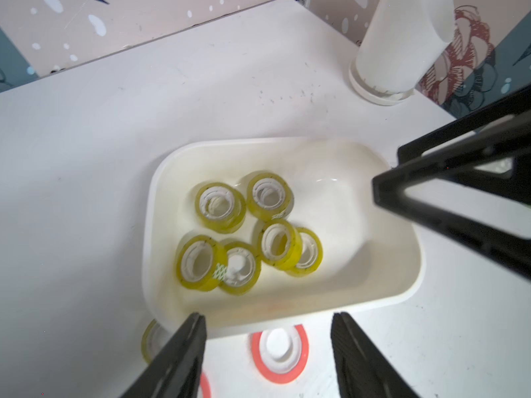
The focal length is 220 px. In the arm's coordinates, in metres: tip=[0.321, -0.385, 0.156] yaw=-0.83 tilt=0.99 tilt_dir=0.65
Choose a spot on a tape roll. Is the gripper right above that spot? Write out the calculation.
Tape roll: at (201, 264)
Where the gripper would land: (255, 324)
Offset right in the picture ≈ -0.051 m
Offset up in the picture ≈ 0.049 m
Picture right, in the arm's axes = (cos(yaw), sin(yaw)) = (cos(-0.83), sin(-0.83)) = (0.675, -0.738)
Picture up, in the arm's axes = (-sin(yaw), cos(yaw)) = (0.738, 0.675)
Move = offset right × picture right + offset up × picture up = -0.051 × (0.675, -0.738) + 0.049 × (0.738, 0.675) = (0.002, 0.071) m
Target = tip + move = (0.321, -0.385) + (0.002, 0.071) = (0.323, -0.314) m
Length of the move = √(0.002² + 0.071²) = 0.071 m
Lined up (within 0.02 m)? 0.071 ≥ 0.02, so no
